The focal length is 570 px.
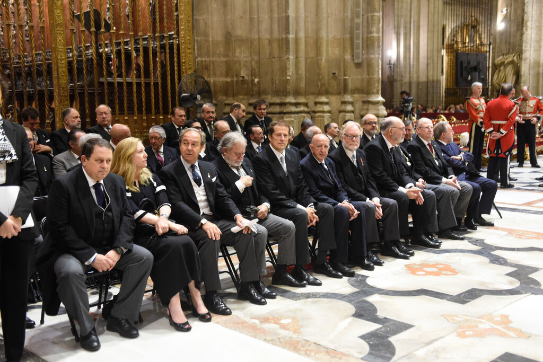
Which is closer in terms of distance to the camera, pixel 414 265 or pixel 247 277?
pixel 247 277

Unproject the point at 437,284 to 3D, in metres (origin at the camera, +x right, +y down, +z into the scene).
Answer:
(1.37, 0.86, 4.69)

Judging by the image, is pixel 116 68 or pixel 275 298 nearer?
pixel 275 298

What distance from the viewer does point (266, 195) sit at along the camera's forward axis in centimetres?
504

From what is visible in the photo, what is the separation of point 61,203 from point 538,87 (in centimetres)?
1648

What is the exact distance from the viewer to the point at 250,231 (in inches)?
174

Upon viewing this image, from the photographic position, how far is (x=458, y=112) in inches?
593

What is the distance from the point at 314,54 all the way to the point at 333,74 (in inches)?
18.6

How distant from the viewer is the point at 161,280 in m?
3.87

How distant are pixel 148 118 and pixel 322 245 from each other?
172 inches

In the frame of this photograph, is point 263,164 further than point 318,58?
No

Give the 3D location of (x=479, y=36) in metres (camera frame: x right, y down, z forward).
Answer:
(8.49, -5.91, 23.09)

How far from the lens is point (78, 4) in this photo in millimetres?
9555

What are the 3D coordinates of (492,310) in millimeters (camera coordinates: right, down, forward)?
(1589, 933, 4062)

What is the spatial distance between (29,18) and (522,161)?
1005cm

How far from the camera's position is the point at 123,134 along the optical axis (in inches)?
224

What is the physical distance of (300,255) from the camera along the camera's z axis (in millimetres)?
4820

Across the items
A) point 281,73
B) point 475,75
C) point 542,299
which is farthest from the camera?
point 475,75

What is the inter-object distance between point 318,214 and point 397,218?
104 cm

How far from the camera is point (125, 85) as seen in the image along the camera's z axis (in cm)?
807

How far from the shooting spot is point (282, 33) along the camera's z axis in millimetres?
9133

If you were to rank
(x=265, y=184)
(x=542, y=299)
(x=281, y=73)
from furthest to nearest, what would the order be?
1. (x=281, y=73)
2. (x=265, y=184)
3. (x=542, y=299)

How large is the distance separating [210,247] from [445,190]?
318cm
